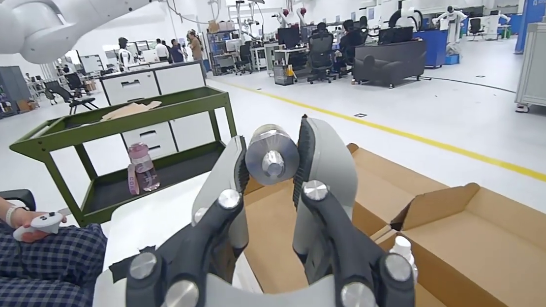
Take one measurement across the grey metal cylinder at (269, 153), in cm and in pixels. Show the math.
Physical span ≈ 2.6 cm
Edge pixels: (245, 162), (296, 145)
Apparent span = √((296 − 245)² + (162 − 145)²) = 54 px
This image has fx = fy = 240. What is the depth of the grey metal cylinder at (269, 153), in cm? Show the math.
Depth = focal length × physical span ÷ apparent span = 240 × 2.6 ÷ 54 = 11.6 cm
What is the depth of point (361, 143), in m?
2.018
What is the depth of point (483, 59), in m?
4.865
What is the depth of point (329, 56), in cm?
446.2
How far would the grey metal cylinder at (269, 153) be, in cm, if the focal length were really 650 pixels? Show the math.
Depth = focal length × physical span ÷ apparent span = 650 × 2.6 ÷ 54 = 31.3 cm
